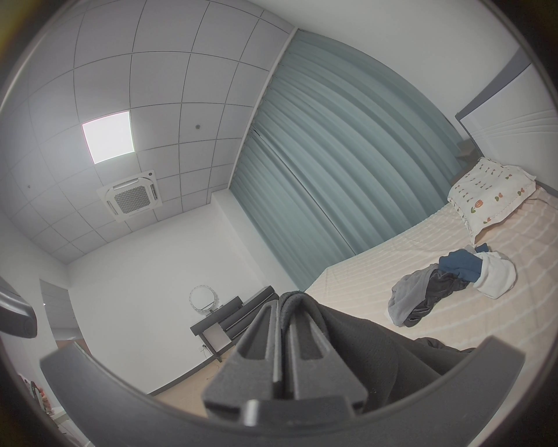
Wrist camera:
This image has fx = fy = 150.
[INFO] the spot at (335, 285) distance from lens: 1.20 m
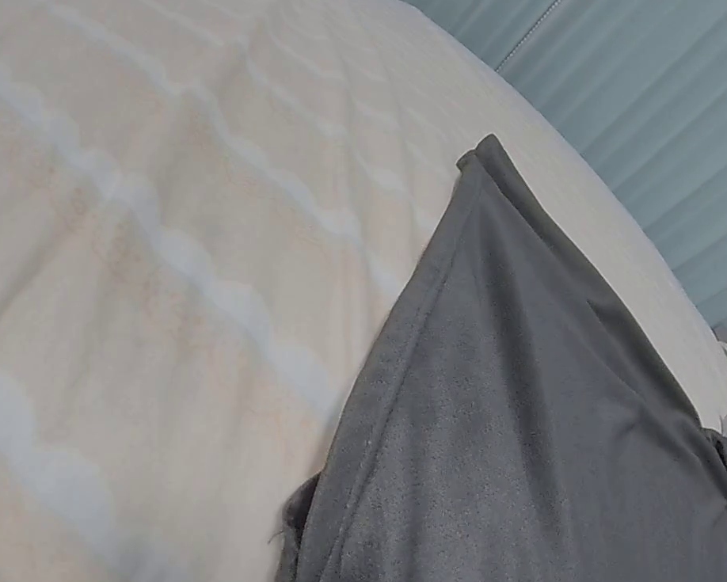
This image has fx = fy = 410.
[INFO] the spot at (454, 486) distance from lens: 0.14 m
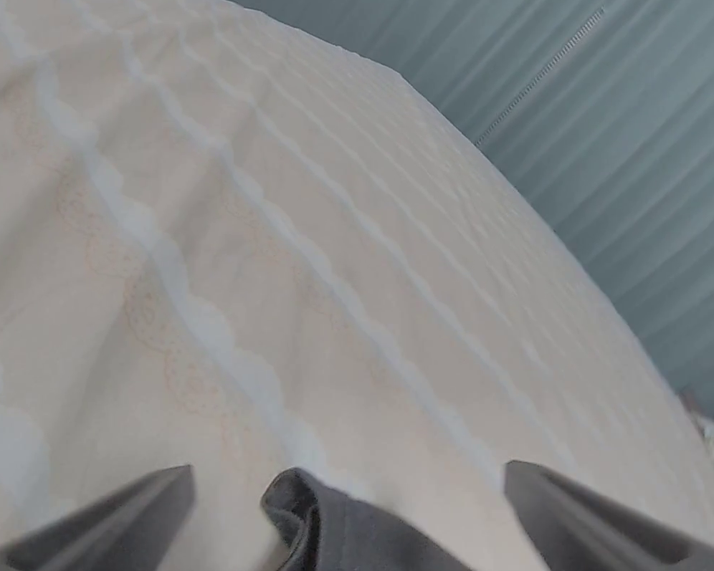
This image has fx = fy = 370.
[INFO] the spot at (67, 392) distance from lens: 0.08 m
